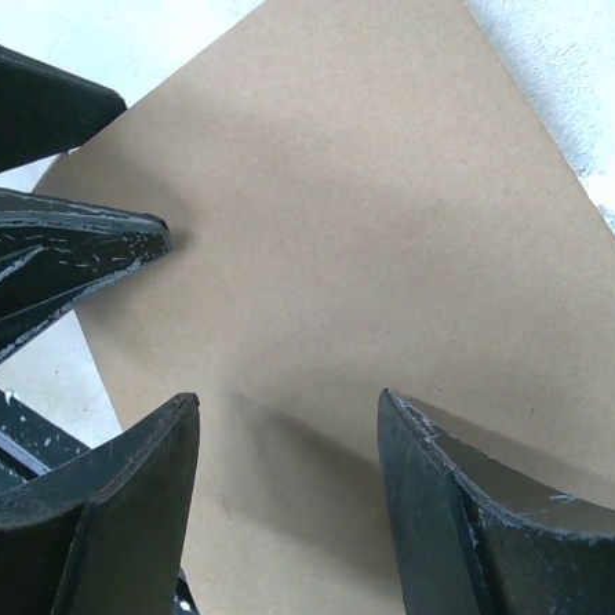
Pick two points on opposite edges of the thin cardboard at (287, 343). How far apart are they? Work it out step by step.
Actual span ≈ 15.9 cm
Endpoints: (120, 415), (595, 211)
Span in pixels = √((595 - 120)² + (415 - 211)²) = 517 px
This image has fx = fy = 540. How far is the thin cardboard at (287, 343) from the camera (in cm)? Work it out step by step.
Depth = focal length · actual span / span in pixels = 540 · 15.9 / 517 = 16.6 cm
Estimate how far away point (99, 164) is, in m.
0.194
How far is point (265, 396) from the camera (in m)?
0.169
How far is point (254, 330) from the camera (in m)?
0.170
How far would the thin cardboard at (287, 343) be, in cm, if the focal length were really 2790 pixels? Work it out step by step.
Depth = focal length · actual span / span in pixels = 2790 · 15.9 / 517 = 85.8 cm
